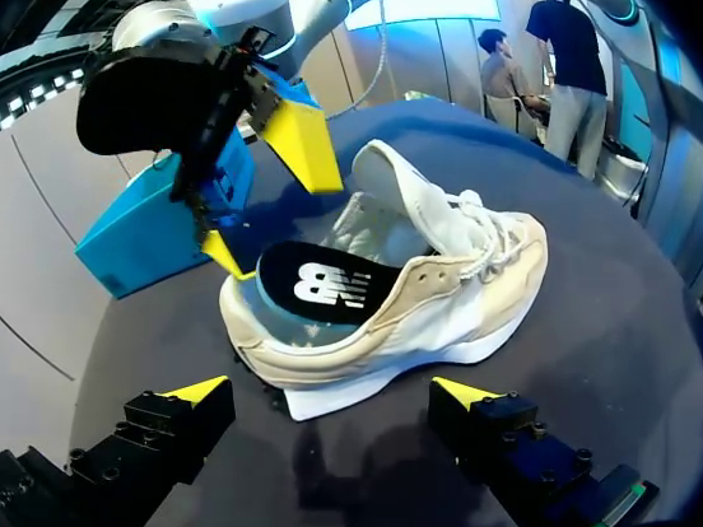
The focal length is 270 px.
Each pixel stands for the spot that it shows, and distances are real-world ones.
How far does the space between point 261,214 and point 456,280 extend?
375 mm

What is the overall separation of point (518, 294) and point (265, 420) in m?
0.230

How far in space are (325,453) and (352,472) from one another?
0.026 m

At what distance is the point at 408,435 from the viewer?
0.167m

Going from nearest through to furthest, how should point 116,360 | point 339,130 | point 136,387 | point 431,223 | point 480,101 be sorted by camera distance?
point 431,223 → point 136,387 → point 116,360 → point 339,130 → point 480,101

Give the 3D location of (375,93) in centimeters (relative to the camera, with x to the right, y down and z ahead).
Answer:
(21.2, -137.9, 186.8)

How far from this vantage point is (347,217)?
0.626ft

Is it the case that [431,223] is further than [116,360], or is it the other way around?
[116,360]

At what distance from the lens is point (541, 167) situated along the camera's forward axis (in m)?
0.385

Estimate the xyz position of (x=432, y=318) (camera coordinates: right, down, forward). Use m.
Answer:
(0.050, 0.033, 0.159)

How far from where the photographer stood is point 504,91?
4.508ft

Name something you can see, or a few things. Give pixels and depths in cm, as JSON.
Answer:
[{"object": "shoe", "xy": [438, 288], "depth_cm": 14.7}]

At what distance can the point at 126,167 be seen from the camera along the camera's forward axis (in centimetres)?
162.6

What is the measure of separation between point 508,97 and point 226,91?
2.027 meters

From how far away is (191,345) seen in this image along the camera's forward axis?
10.53 inches

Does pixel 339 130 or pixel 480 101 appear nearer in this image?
pixel 339 130

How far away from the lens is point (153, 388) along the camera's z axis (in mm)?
229

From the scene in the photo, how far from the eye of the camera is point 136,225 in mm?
305
